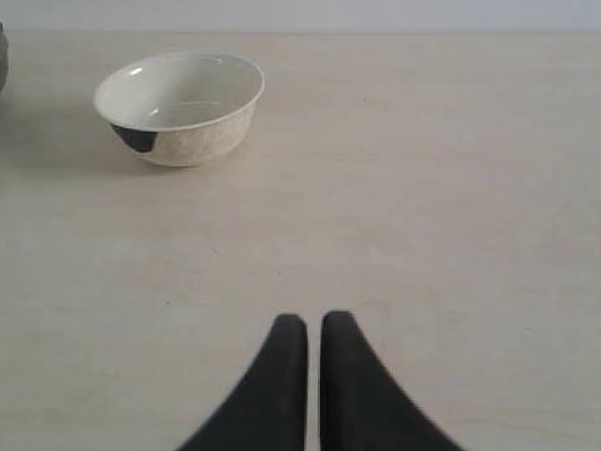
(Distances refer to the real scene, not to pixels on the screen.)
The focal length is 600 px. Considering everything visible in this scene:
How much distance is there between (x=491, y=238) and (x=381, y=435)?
1.080 ft

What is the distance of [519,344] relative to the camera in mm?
320

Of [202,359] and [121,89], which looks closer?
[202,359]

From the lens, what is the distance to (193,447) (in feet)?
0.24

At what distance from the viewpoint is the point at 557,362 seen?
310 millimetres

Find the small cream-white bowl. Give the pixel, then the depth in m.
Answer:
(178, 106), 0.502 m

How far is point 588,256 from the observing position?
366 mm

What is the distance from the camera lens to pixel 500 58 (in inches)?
22.97

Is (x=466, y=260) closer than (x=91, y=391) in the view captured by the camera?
No

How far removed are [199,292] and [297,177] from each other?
12.7 cm

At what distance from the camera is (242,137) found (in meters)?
0.46

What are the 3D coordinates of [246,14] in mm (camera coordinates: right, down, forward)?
(-59, -229, 645)

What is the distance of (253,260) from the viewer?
1.254ft

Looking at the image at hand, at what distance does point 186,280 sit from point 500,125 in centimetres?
28.4

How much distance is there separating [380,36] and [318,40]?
0.07 metres

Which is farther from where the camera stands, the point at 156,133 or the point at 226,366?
the point at 156,133

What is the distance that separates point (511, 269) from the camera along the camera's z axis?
36.2 centimetres

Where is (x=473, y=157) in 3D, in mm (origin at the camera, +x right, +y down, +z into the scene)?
(132, -52, 455)
